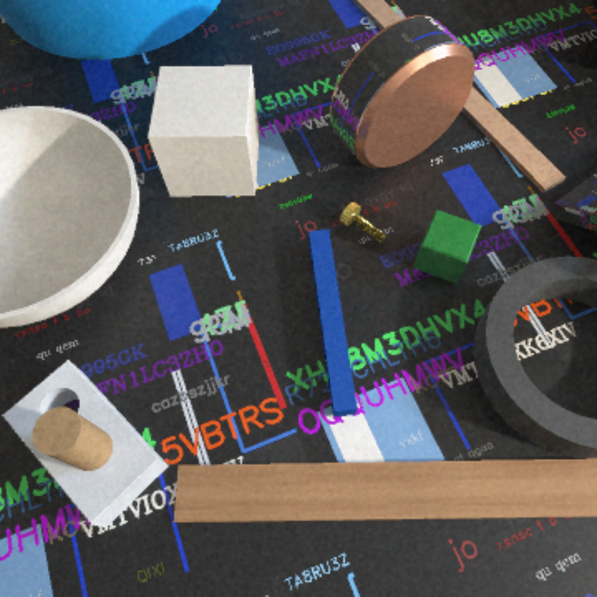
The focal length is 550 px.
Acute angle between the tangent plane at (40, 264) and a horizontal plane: 0°
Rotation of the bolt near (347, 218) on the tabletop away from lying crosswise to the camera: 44°
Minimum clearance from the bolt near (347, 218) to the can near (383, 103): 25 mm
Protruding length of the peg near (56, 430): 41 mm
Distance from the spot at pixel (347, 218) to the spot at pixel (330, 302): 57 mm
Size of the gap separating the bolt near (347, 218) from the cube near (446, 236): 21 mm
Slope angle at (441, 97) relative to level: 90°
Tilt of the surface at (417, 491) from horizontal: 0°
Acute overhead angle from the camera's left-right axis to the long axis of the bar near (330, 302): 84°
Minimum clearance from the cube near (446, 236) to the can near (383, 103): 50 mm
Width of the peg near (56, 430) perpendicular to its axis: 20 mm
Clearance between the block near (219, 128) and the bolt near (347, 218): 57 mm
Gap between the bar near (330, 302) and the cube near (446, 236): 47 mm
